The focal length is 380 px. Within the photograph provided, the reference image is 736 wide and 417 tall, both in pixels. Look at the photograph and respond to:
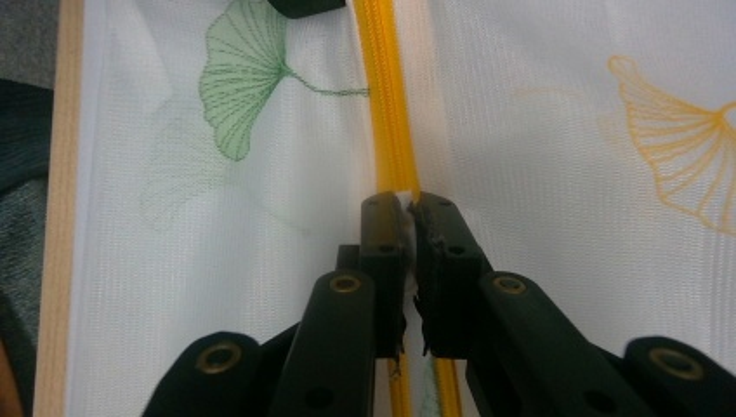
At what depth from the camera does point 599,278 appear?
0.130 meters

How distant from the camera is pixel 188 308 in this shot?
0.125 m

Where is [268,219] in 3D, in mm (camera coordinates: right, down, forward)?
(-34, 4, 131)

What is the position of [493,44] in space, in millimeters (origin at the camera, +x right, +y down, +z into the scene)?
(46, -60, 138)

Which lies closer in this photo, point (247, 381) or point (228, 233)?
point (247, 381)

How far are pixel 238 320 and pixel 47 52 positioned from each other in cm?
101.0

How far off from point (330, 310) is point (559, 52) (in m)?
0.132

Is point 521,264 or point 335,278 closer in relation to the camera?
point 335,278

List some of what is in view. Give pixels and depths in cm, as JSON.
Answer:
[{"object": "orange zipper", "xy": [387, 96], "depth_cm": 10.9}]

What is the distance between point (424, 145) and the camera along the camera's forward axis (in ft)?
0.382

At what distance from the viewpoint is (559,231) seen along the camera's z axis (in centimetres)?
13.2

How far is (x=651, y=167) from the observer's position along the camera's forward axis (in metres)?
0.134

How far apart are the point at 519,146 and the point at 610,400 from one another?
0.332 feet

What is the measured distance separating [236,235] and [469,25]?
11.3 centimetres

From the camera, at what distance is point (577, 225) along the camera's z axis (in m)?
0.132

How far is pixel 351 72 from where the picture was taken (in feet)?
0.382

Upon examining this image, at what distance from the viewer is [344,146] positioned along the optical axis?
0.115 meters

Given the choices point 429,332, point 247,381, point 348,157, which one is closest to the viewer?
point 247,381
